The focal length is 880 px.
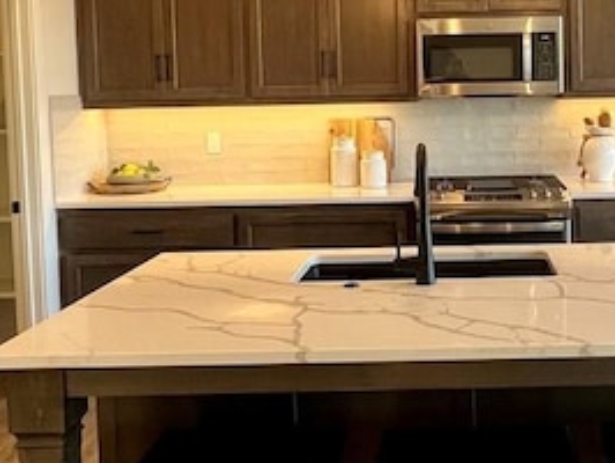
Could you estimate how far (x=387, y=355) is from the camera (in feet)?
5.79

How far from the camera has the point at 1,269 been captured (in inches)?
204

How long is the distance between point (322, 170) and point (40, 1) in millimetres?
1587

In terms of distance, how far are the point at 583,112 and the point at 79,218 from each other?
2.56 meters

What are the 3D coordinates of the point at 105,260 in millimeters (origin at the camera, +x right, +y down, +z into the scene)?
(-931, 119, 4431)

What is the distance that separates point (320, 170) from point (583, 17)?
160 centimetres

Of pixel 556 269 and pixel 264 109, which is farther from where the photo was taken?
pixel 264 109

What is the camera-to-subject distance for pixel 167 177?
486 centimetres

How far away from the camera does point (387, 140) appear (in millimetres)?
4564

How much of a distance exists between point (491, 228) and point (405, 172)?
80 centimetres

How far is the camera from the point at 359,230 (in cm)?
419

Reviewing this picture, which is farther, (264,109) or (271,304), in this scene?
(264,109)

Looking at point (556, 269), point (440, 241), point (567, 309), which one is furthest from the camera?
point (440, 241)

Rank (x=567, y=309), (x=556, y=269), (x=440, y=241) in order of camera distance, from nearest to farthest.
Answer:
(x=567, y=309) < (x=556, y=269) < (x=440, y=241)

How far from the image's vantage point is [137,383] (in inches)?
76.0

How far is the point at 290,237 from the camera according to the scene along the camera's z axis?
425 cm

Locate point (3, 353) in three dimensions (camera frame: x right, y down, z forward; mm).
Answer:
(-595, 233, 1936)

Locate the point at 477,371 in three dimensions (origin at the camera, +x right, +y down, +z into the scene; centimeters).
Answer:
(35, 28, 181)

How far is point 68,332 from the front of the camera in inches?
80.9

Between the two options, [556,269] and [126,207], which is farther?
[126,207]

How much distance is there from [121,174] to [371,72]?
135 cm

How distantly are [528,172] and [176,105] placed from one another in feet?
6.05

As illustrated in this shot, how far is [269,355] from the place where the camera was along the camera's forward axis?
182cm
